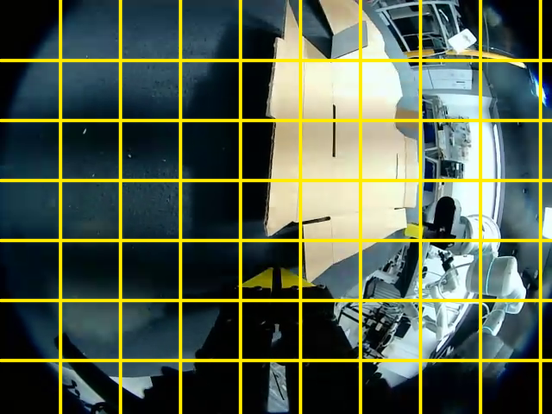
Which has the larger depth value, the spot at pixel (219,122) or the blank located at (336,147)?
blank located at (336,147)

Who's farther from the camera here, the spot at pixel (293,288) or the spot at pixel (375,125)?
spot at pixel (375,125)

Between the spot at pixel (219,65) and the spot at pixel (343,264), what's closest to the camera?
spot at pixel (219,65)

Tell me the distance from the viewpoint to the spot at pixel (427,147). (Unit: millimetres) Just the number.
2949

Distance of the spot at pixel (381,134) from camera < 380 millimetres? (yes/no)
Yes.

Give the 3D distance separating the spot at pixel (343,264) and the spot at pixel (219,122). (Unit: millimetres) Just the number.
169

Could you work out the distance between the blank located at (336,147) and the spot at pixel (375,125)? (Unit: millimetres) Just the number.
97

